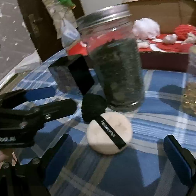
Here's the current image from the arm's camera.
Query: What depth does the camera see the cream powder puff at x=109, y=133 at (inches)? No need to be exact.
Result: Looks like 5 inches.
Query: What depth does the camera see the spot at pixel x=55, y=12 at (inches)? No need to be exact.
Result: Looks like 38 inches.
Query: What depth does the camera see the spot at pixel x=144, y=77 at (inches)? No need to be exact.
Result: Looks like 8 inches.
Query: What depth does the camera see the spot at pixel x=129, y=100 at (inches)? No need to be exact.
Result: Looks like 6 inches.
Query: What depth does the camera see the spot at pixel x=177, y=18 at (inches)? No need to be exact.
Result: Looks like 11 inches.
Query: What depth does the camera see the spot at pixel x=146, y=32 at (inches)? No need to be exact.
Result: Looks like 12 inches.
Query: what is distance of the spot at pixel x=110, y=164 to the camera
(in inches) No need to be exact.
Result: 4 inches or so.
